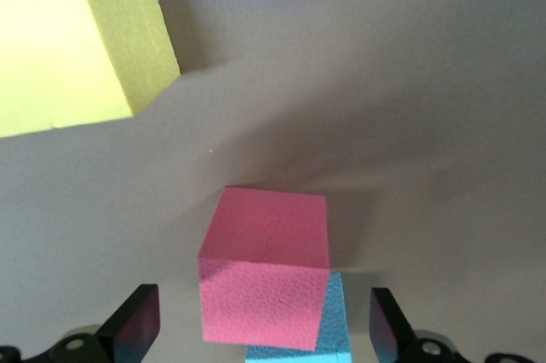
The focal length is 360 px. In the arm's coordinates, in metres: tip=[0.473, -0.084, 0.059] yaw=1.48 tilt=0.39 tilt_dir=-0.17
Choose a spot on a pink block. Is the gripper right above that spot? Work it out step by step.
Pink block: pixel (262, 256)
Where the gripper would land: (266, 295)
Error right in the image ≈ -0.001 m
Error up in the image ≈ 0.021 m
Image right, in the arm's axes = (cos(yaw), sin(yaw)) = (cos(1.48), sin(1.48)) = (0.091, 0.996)
Image up, in the arm's axes = (-sin(yaw), cos(yaw)) = (-0.996, 0.091)
Move = error right × image right + error up × image up = -0.001 × (0.091, 0.996) + 0.021 × (-0.996, 0.091) = (-0.021, 0.001) m
New position = tip + move = (0.473, -0.084) + (-0.021, 0.001) = (0.452, -0.083) m
Distance to move = √((-0.021)² + 0.001²) = 0.021 m
Lined up (within 0.02 m)? 0.021 ≥ 0.02, so no
